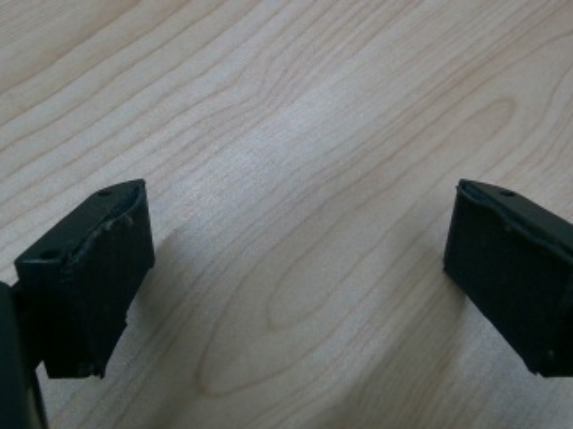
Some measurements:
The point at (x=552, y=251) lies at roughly 6.6 centimeters from the camera.
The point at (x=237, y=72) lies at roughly 12.7 centimeters from the camera.
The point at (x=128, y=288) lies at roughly 7.8 centimeters from the camera.
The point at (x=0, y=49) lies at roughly 12.7 centimeters from the camera.
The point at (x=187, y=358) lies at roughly 9.2 centimeters from the camera.
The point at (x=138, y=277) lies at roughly 8.3 centimeters from the camera.
